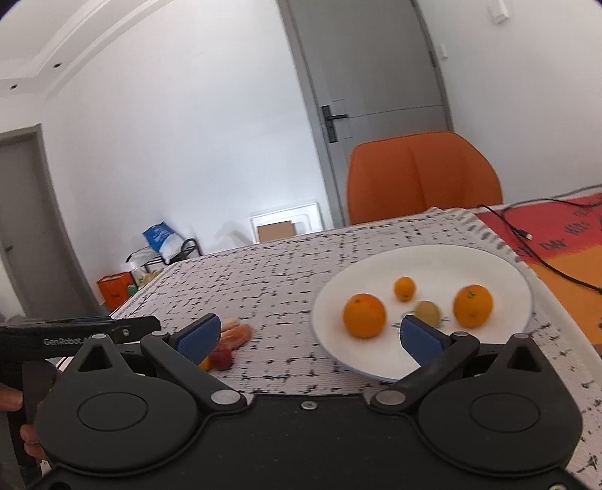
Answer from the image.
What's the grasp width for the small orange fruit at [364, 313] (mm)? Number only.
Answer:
39
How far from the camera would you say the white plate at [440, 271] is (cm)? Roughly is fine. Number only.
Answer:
29
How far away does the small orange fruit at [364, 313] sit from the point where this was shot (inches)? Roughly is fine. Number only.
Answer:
9
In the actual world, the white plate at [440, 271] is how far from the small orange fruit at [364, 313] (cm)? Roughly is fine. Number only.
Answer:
12
